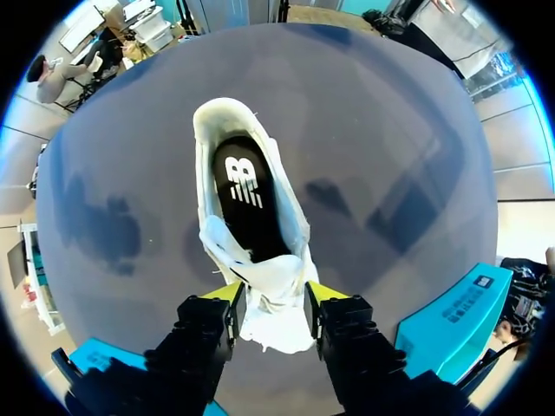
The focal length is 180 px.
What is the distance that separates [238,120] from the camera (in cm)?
13.1

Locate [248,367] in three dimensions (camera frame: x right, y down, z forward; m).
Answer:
(-0.048, 0.270, 0.230)

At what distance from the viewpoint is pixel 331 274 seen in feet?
0.77

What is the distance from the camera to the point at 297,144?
0.23 metres

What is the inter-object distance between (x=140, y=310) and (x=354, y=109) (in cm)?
49.3

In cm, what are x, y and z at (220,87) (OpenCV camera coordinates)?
(-8.5, -19.2, 22.6)

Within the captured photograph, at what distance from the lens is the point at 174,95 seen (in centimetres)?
22.3

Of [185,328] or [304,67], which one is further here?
[304,67]

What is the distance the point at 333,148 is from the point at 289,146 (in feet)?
0.20

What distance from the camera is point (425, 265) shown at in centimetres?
24.2

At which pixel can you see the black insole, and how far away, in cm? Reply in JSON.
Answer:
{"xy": [261, 230], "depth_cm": 19.2}

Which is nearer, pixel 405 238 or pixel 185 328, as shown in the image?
pixel 185 328

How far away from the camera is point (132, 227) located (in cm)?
22.1

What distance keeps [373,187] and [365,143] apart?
67 millimetres

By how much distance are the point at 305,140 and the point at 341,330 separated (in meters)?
0.22

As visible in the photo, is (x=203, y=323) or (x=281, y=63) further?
(x=281, y=63)

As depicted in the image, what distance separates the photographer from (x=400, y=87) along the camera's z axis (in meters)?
0.24

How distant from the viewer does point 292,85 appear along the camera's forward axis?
23.1 cm
